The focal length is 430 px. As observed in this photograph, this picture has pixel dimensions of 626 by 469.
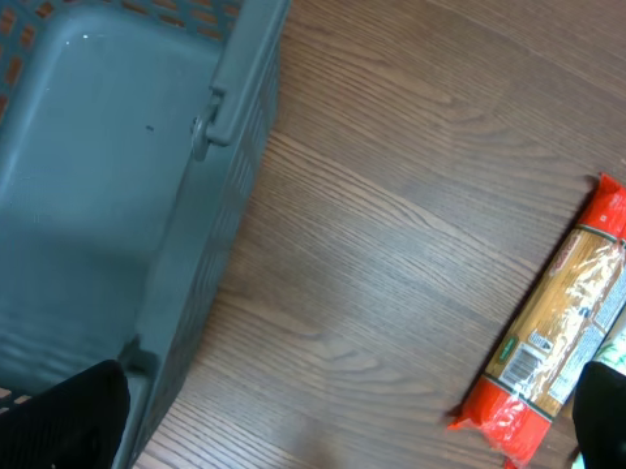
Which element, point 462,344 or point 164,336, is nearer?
point 164,336

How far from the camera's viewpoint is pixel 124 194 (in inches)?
16.83

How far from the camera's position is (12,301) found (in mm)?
423

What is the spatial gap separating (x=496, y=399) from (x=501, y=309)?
9.0cm

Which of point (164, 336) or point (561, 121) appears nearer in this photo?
point (164, 336)

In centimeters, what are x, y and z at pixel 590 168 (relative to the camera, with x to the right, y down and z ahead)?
(30.0, -7.1, 43.4)

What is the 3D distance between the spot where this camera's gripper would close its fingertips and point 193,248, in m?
0.09

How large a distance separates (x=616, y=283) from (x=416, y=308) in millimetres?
195

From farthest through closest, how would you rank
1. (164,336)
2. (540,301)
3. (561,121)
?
(561,121) > (540,301) > (164,336)

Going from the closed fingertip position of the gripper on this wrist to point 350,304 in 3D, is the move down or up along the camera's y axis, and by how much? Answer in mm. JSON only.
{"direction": "down", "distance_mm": 37}

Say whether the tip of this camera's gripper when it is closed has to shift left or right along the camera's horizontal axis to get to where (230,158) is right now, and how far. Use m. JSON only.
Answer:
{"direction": "left", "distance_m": 0.039}

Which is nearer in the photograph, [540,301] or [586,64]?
[540,301]

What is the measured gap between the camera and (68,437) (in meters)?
0.07

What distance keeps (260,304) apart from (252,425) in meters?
0.12

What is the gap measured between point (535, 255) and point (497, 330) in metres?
0.09

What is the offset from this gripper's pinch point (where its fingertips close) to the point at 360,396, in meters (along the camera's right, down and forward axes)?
(0.042, 0.131, 0.331)

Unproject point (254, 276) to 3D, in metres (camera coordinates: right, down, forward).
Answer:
(-0.058, 0.043, 0.435)

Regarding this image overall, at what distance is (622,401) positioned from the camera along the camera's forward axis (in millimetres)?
73

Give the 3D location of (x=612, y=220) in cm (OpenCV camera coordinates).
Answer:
(29.7, -1.4, 39.6)

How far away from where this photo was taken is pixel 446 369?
425mm

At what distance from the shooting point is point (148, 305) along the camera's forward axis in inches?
6.47

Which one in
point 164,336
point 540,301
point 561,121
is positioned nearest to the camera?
point 164,336

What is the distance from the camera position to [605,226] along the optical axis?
39.6 cm

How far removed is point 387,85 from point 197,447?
0.42m

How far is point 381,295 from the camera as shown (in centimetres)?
43.1

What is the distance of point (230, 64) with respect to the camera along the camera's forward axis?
16.3 cm

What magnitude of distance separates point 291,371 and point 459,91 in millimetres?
341
